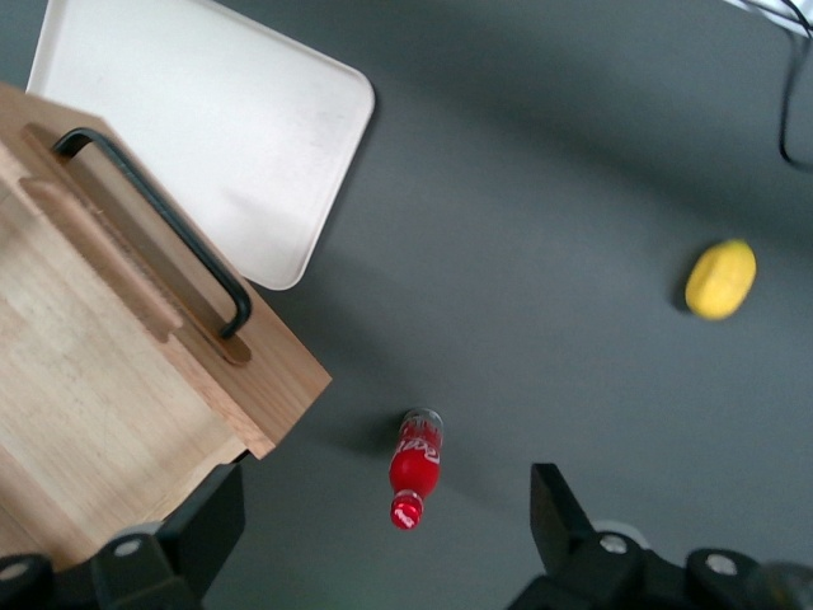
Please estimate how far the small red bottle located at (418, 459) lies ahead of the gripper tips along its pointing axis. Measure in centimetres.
Looks like 32.7 centimetres.

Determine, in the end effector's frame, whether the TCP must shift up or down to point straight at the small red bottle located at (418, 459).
The gripper should go down.

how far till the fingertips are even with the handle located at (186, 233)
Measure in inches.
Estimated 6.6 inches.

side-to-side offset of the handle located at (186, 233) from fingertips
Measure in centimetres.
It comes to 13.6 centimetres left.

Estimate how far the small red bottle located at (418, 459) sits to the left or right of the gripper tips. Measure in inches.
From here, 0.6 inches right.

